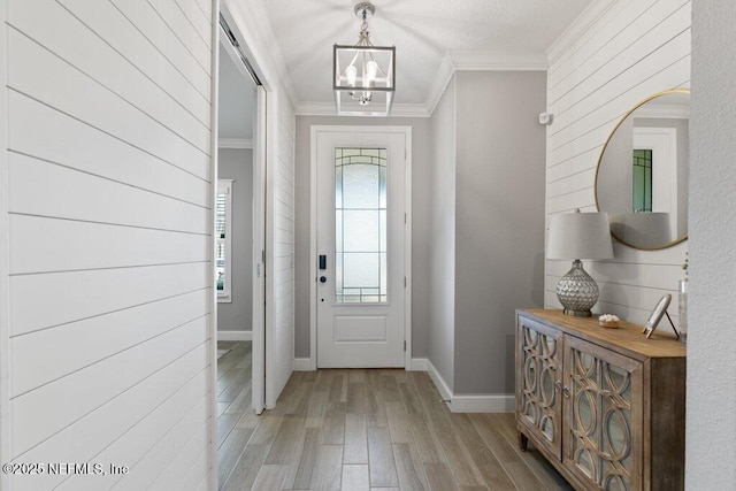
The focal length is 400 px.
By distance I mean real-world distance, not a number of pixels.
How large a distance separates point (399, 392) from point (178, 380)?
2274mm

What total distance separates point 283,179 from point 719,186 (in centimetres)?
298

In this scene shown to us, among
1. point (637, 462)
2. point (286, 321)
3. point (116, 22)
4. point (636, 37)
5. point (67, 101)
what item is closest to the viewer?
point (67, 101)

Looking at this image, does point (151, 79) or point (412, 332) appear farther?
point (412, 332)

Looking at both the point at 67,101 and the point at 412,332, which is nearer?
the point at 67,101

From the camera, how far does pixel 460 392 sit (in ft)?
9.73

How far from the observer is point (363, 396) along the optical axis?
3.25 meters

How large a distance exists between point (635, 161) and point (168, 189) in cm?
213

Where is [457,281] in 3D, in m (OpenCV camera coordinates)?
(0.67, 0.27, 2.97)

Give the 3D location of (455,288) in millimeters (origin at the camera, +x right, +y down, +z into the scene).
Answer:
(656, 317, 2965)

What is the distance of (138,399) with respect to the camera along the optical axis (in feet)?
3.75

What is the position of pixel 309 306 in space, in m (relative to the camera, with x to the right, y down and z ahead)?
(-0.57, 0.60, 3.92)

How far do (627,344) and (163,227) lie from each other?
5.69 feet

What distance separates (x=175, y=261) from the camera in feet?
4.51

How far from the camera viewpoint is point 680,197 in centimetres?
176

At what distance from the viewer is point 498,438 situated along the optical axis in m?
2.55

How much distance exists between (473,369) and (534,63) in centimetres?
232

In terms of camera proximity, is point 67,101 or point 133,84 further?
point 133,84

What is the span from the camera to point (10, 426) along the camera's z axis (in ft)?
2.35

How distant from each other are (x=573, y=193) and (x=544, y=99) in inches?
33.3

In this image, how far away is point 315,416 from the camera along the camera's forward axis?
112 inches

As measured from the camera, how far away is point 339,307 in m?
3.97

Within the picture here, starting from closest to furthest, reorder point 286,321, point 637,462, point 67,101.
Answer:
point 67,101 < point 637,462 < point 286,321
